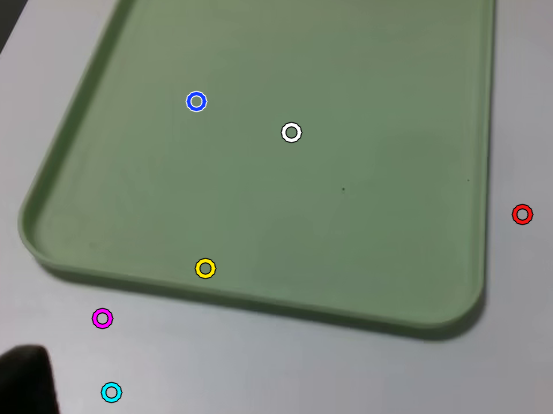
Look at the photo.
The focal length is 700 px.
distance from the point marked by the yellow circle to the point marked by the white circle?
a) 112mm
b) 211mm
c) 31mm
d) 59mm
a
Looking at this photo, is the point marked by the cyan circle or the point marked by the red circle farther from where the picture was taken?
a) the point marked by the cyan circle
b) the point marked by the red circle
b
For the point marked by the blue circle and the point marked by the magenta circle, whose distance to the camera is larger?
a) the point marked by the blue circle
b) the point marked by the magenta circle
a
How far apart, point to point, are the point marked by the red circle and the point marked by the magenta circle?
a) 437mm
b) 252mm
b
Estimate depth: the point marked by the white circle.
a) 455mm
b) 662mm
a
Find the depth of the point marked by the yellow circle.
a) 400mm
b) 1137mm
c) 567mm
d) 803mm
a
